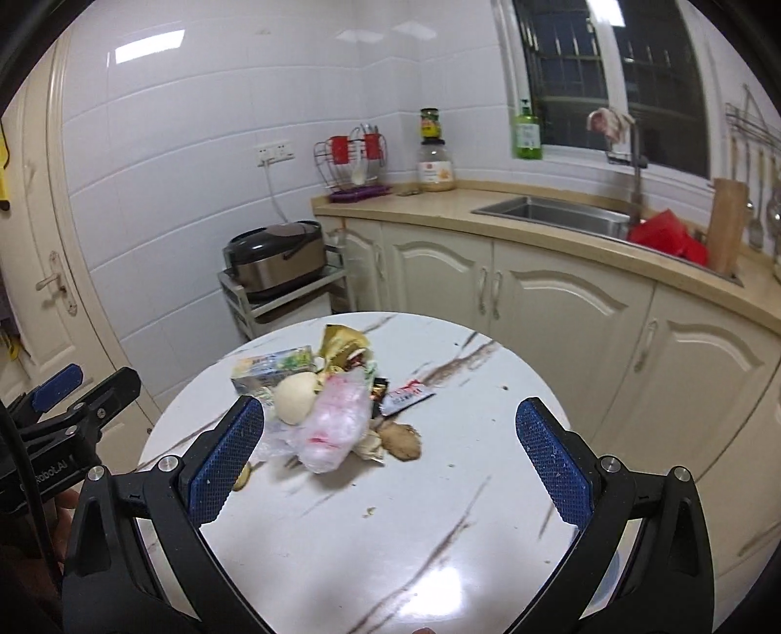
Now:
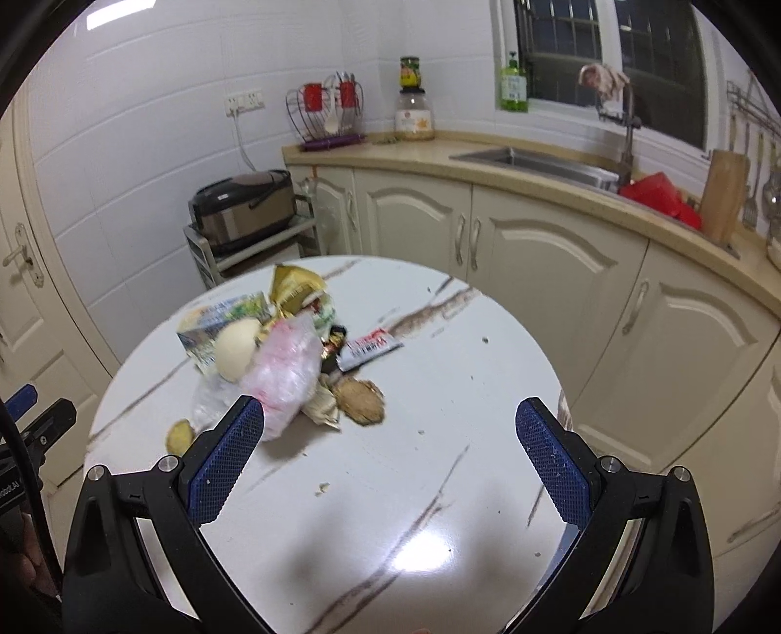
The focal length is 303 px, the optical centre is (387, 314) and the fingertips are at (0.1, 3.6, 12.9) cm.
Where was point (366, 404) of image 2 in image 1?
[405, 443]
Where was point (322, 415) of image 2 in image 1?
[370, 453]
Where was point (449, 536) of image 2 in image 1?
[473, 548]
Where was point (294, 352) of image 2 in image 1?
[349, 402]
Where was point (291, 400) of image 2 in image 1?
[347, 440]
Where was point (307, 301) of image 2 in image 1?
[352, 355]
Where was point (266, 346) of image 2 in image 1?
[323, 396]
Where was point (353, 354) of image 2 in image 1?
[393, 402]
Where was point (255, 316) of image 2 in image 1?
[306, 368]
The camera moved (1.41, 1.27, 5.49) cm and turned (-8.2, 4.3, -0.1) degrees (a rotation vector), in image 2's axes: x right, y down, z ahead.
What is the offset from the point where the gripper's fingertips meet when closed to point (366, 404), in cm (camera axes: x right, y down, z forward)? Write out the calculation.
In image 1: (405, 443)
Lens distortion: too large to triangulate
Estimated depth: about 23.8 cm
Right of the camera: about -1.7 cm
Down from the camera: about 7.3 cm
From the fingertips = (right, down, depth) - fingertips = (-1.7, 7.3, 23.8) - (0.1, 3.6, 12.9) = (-1.8, 3.7, 10.9) cm
Between the fingers? no
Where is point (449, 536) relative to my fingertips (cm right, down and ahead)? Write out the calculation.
In image 1: (473, 548)
Lens distortion: too large to triangulate
Estimated depth: about 16.0 cm
Right of the camera: about 4.2 cm
Down from the camera: about 14.9 cm
From the fingertips = (right, down, depth) - fingertips = (4.2, 14.9, 16.0) - (0.1, 3.6, 12.9) = (4.1, 11.3, 3.1) cm
Between the fingers? no
